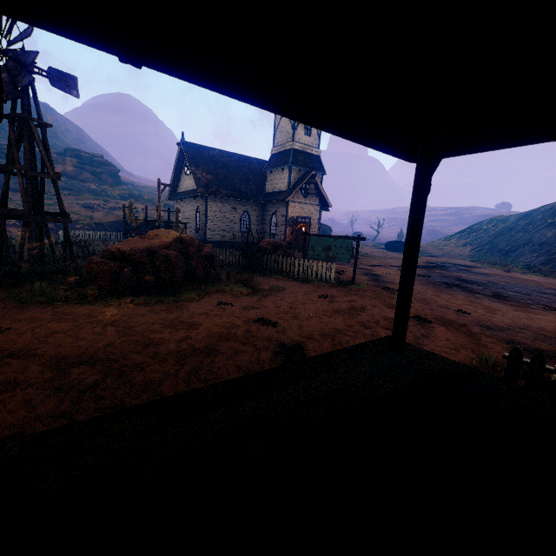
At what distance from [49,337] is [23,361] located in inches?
41.7

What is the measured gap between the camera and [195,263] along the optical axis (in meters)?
10.5

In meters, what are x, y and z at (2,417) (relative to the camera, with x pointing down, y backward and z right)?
(1.63, -3.25, -3.22)

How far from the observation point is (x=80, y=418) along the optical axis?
3.31 metres

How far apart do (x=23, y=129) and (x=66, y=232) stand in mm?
3353

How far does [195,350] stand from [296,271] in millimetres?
9246

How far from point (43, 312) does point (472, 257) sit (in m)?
52.5

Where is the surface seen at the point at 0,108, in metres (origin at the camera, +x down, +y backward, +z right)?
(-0.86, -1.41, -1.41)

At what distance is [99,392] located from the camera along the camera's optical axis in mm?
3812

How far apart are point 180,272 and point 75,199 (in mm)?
41533

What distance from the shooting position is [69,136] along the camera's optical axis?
7144 cm

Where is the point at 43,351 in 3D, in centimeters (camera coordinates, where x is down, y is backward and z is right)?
(128, -485, -410)

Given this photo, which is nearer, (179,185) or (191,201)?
(191,201)

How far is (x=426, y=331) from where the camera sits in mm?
7340

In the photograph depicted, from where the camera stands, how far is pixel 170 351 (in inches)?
206

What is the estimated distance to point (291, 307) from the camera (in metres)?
8.83

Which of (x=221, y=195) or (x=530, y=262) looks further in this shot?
(x=530, y=262)

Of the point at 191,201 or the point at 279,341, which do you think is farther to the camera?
the point at 191,201

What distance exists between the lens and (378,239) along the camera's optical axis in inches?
3029

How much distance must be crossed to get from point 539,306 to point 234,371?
43.9 ft

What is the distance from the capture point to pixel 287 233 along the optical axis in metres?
25.5

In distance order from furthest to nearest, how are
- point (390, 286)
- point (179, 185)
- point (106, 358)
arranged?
point (179, 185) > point (390, 286) > point (106, 358)

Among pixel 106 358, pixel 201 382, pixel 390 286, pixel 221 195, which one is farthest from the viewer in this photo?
pixel 221 195
